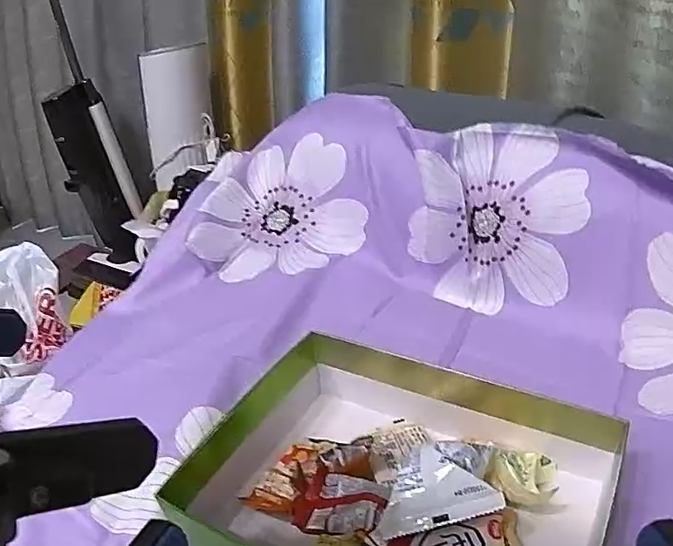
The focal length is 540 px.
3 in: is the spot at x=87, y=463 farther than that from the camera? True or false? True.
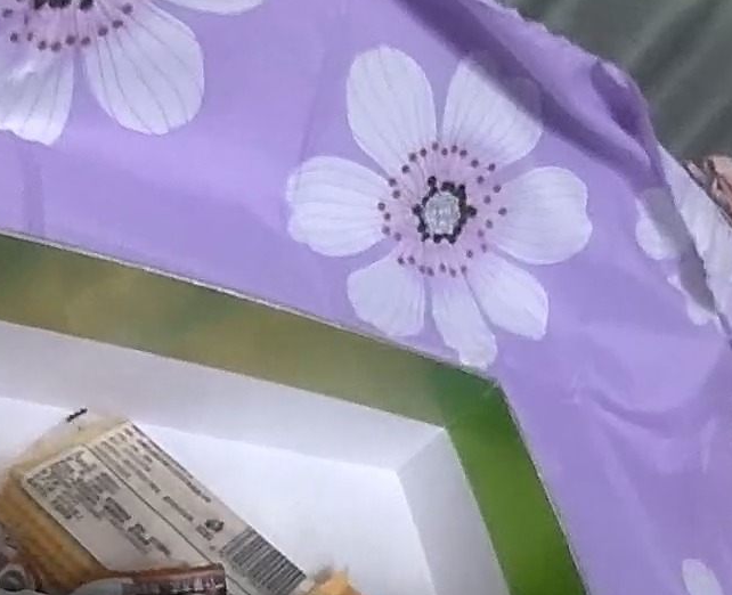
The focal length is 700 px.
20 in: is the beige wafer packet near x=133, y=505 farther than that from the camera? True or false? False.
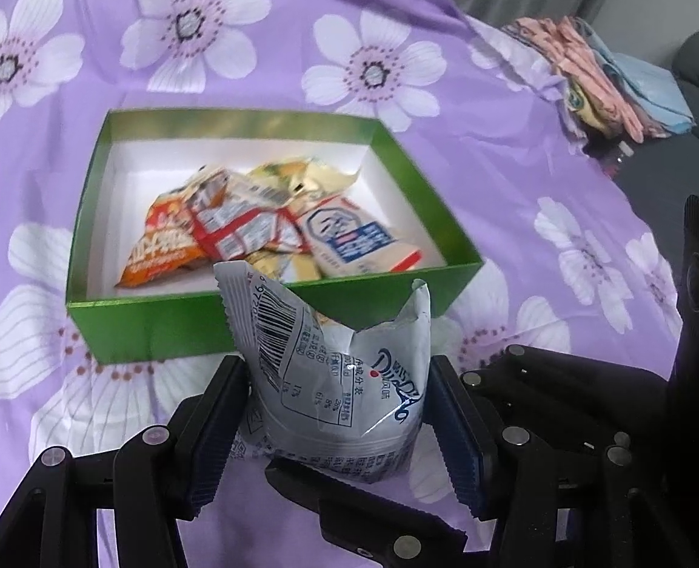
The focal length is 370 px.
11 in: is the green box near x=195, y=331 farther than that from the camera? True or false? False.
